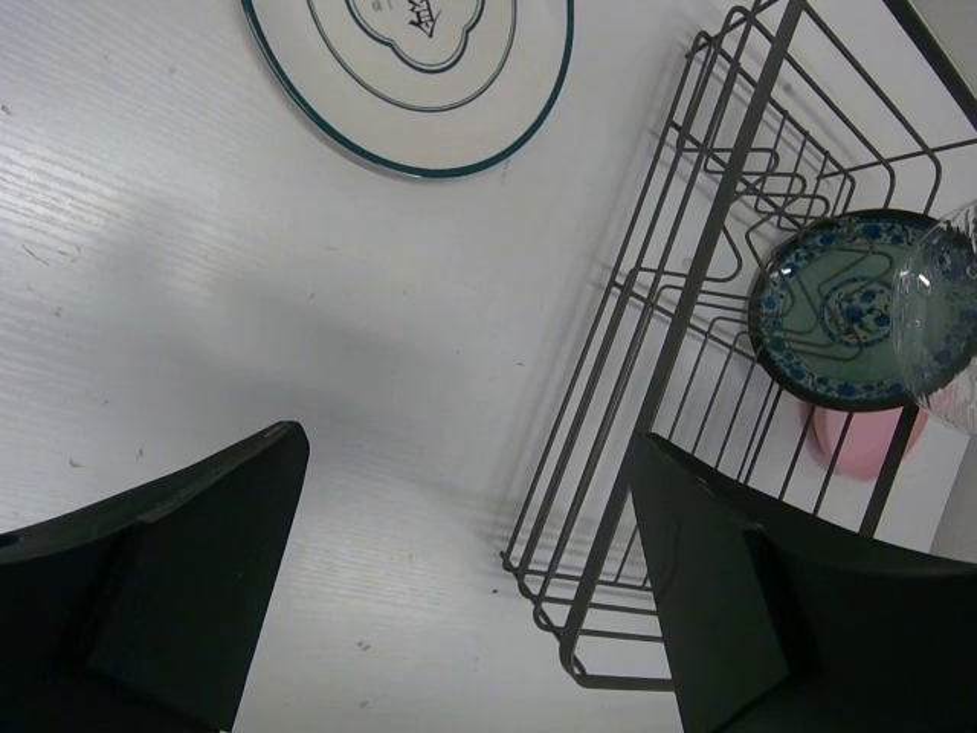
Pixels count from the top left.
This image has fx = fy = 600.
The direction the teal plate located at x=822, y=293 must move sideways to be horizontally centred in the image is left.
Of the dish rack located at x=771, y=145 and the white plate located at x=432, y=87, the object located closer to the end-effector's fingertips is the white plate.
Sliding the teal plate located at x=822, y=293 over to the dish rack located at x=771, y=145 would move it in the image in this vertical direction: up.
